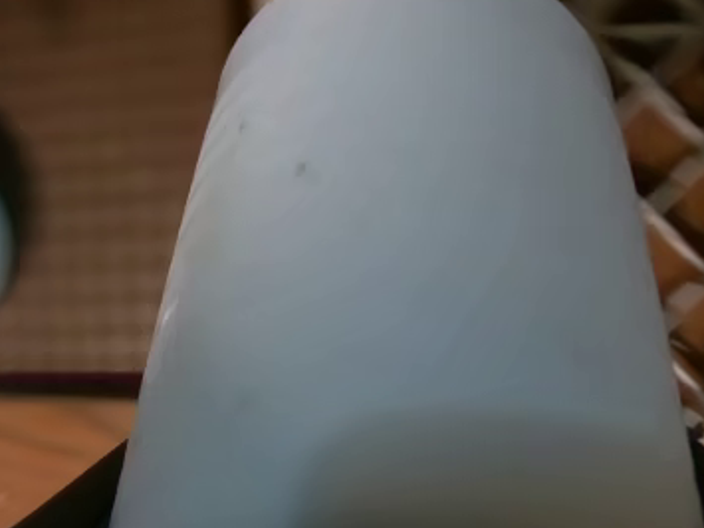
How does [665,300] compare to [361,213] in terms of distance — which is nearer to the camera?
[361,213]

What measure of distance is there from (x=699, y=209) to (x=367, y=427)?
254 mm

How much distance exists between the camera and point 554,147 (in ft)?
0.267

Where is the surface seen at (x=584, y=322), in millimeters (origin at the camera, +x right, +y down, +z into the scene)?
(26, 6, 70)

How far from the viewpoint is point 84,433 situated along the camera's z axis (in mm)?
365

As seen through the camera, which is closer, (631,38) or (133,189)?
(631,38)

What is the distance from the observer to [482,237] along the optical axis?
0.071 metres

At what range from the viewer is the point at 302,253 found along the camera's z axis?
7.3 centimetres

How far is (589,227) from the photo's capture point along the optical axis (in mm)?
77

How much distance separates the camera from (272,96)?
0.294ft

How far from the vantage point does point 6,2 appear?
1.183 ft

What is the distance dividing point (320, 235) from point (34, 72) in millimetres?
347

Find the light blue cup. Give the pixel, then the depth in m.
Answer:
(411, 272), 0.069 m

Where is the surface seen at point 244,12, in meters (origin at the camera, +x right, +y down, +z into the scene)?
(-0.054, -0.127, 0.323)

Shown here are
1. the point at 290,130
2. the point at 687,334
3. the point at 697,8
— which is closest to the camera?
the point at 290,130

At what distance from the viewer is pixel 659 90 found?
0.836ft

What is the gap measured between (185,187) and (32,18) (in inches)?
5.20
